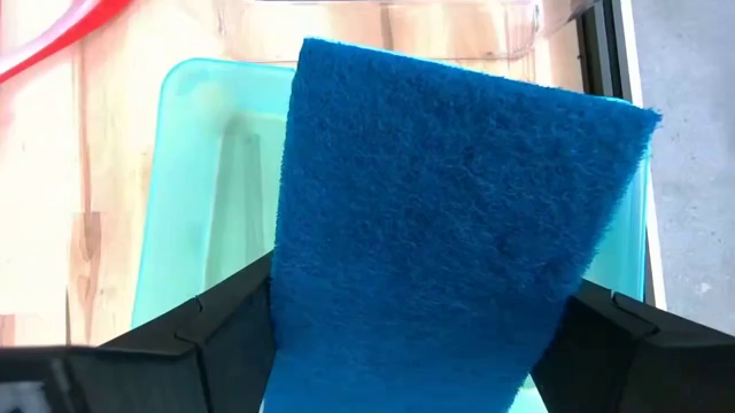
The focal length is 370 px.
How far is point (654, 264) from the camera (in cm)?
24.5
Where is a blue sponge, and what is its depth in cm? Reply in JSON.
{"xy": [454, 218], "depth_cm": 7.1}
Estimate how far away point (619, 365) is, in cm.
6.2
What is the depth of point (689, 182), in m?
1.149
